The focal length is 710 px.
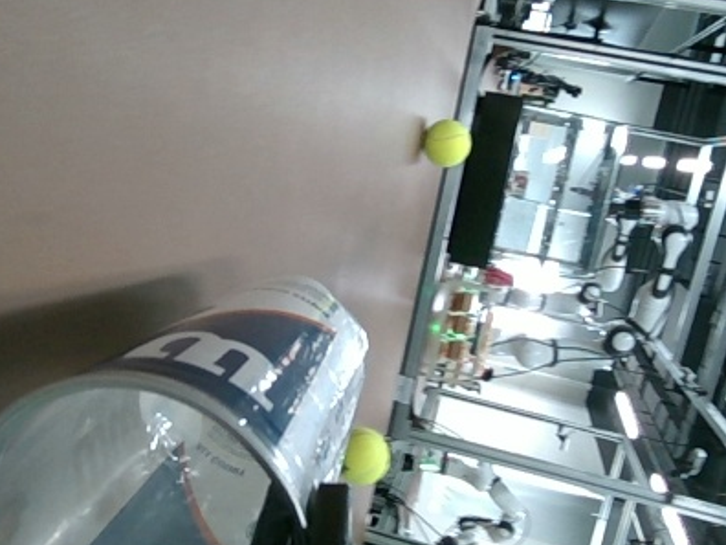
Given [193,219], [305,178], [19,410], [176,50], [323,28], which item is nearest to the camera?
[19,410]

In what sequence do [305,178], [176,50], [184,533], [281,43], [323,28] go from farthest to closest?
1. [305,178]
2. [323,28]
3. [281,43]
4. [176,50]
5. [184,533]

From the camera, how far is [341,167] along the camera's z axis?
56.9 centimetres

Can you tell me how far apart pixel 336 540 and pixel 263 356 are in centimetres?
5.0

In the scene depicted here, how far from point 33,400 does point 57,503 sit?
38mm

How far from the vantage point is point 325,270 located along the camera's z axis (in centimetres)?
59.0

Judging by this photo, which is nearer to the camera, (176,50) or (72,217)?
(72,217)

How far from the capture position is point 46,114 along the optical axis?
0.643 feet

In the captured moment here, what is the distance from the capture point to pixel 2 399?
0.205 metres

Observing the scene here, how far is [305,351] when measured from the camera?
187 millimetres

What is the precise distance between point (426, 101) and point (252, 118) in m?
0.658

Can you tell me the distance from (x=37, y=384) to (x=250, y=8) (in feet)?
0.619

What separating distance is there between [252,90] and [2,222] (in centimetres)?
17.5

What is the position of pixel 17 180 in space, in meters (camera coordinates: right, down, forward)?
(-0.094, -0.025, 0.191)

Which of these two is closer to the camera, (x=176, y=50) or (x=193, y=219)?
(x=176, y=50)

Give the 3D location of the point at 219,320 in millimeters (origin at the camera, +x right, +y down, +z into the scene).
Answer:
(-39, 13, 190)

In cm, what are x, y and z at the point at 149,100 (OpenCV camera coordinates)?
(-7.5, -6.1, 25.0)

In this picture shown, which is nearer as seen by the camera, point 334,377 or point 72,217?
point 334,377

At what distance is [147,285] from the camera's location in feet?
0.916

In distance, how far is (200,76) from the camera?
285 millimetres

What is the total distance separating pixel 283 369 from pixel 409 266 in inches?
41.91

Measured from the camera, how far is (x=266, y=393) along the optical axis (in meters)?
0.155

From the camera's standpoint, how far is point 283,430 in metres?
0.150
